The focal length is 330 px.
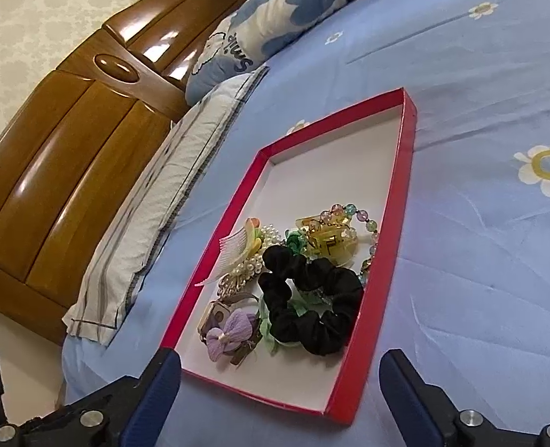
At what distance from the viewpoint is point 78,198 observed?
85.8 cm

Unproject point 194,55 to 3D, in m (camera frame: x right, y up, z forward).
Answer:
(-0.322, 0.693, 1.194)

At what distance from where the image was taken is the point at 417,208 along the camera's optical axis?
0.213 meters

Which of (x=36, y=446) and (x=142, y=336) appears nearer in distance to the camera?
(x=36, y=446)

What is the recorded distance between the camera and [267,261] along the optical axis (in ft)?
0.710

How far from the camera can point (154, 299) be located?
44.8 cm

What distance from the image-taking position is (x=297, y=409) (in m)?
0.144

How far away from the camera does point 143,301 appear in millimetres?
475

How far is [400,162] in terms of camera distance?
0.225 m

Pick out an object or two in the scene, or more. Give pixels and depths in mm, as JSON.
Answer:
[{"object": "wooden headboard", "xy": [56, 155], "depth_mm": 835}, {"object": "purple bow", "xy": [232, 329], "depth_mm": 238}, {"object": "shallow red tray", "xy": [400, 198], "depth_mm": 217}, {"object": "black scrunchie", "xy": [315, 302], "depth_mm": 213}]

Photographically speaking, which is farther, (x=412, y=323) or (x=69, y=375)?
(x=69, y=375)

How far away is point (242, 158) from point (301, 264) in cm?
36.4

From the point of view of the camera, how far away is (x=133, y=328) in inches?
17.51

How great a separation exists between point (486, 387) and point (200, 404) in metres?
0.218

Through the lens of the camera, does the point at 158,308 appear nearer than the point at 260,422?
No

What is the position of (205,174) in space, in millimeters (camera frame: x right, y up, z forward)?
(-136, 97, 634)

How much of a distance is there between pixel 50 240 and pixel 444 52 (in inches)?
38.97

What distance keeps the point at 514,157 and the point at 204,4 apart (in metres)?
1.573
